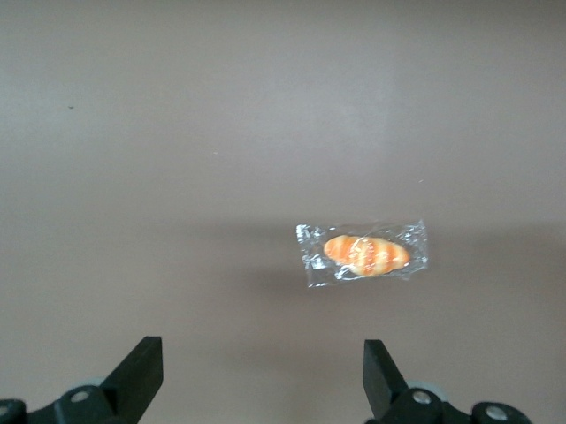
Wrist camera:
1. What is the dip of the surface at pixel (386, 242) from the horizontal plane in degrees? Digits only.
40
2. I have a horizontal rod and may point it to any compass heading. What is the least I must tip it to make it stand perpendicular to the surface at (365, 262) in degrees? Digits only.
83
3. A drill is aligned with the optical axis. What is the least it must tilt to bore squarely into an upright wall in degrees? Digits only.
81
